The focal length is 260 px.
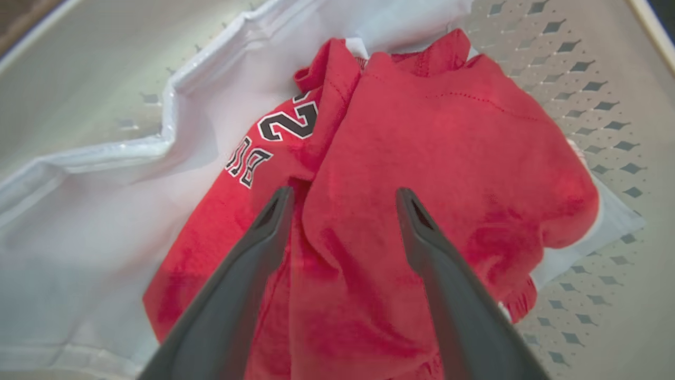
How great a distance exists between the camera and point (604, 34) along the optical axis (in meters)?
0.119

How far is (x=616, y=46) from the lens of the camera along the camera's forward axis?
0.116m
